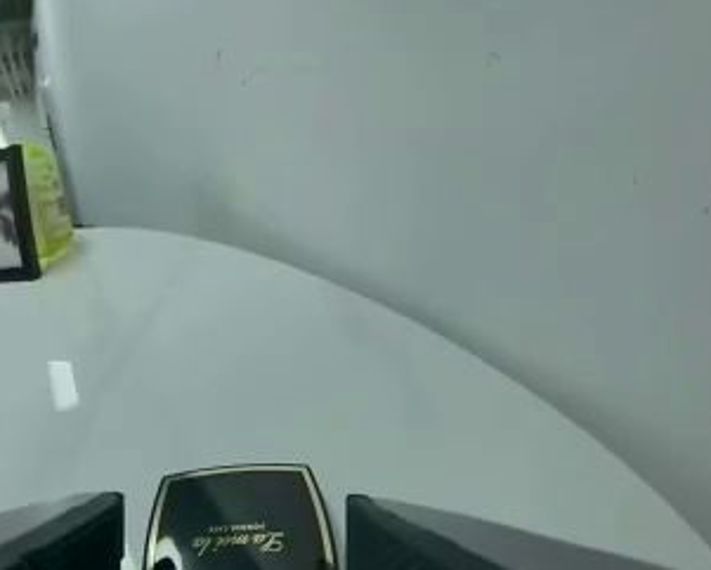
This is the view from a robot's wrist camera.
How far off is pixel [178, 256] from whoever took this picture (mm)? Leave out the unit. 370
What is the depth value of pixel [218, 216] (mm)? Leave out the unit. 491
Which has more distance from the camera: pixel [79, 519] or pixel [209, 462]? pixel [209, 462]
Compute the depth of pixel [204, 256] in camera coordinates. In mm, please. Leave out the unit. 373
Tell me the distance from the camera to pixel [324, 266]. In mm, please. Leave out the unit. 354
How far away from the viewer does pixel [159, 273] sit (mm)? Leave out the unit. 330
